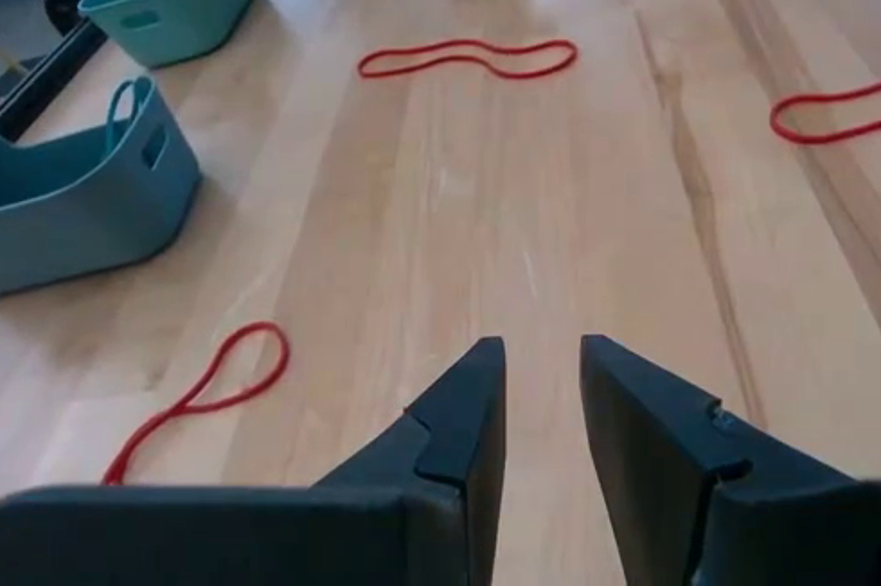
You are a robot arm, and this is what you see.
How far does the hand need to go straight ahead to be even with the blue basket at (x=31, y=216)?
about 16.8 centimetres
Should you shift left or right to be lined up with the blue basket at (x=31, y=216)?
left
